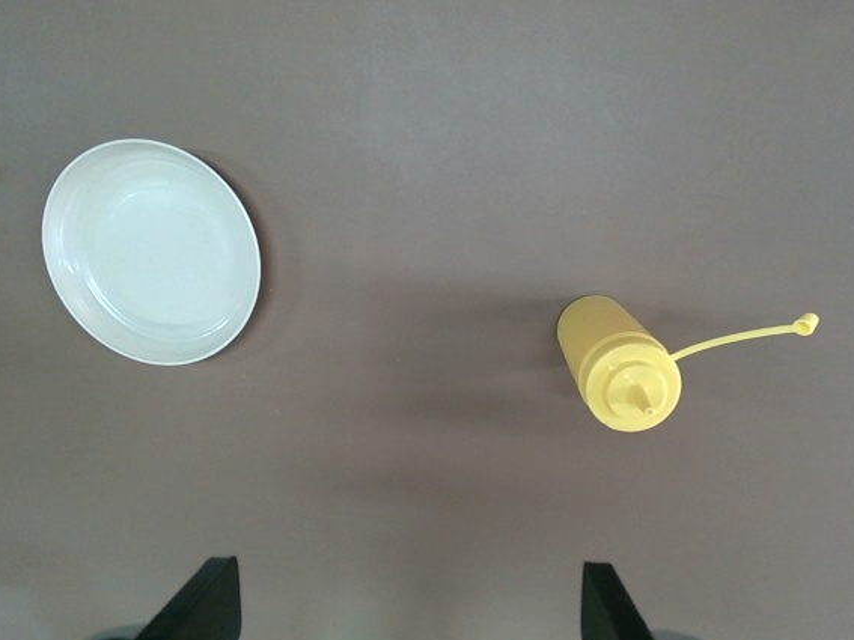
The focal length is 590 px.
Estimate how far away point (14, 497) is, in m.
0.62
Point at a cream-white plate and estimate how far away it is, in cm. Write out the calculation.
Position in the image: (151, 249)
Edges: (67, 167), (236, 337)
Span in pixels = √((236 - 67)² + (337 - 167)²) = 240 px
Real span ≈ 20.3 cm
Distance from the camera = focal length · real span / span in pixels = 590 · 20.3 / 240 = 49.9 cm
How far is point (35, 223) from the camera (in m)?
0.53
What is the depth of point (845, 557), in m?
0.58
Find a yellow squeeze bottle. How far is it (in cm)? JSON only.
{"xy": [625, 372], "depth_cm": 36.6}
